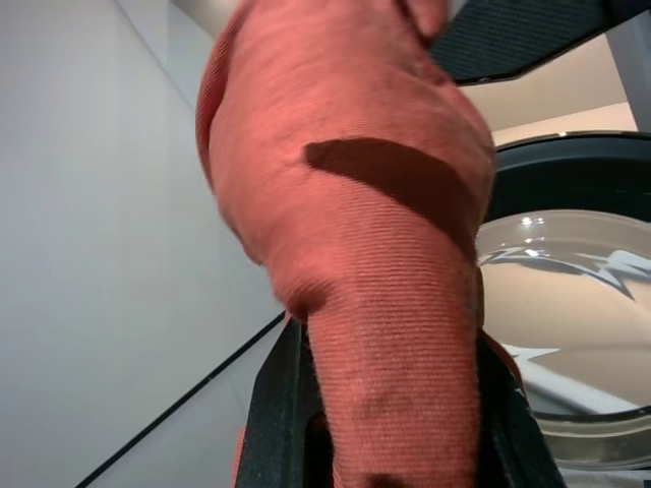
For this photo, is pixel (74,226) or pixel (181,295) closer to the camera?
pixel (74,226)
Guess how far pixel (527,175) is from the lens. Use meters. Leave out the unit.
0.33
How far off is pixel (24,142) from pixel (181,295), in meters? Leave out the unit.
0.77
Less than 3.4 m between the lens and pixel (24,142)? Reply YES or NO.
YES
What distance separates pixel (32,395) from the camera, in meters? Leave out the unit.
1.46
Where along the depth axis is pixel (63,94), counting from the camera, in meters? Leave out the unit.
1.38
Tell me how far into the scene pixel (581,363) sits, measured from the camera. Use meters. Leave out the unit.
0.37
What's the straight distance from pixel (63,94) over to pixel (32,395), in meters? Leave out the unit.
1.11
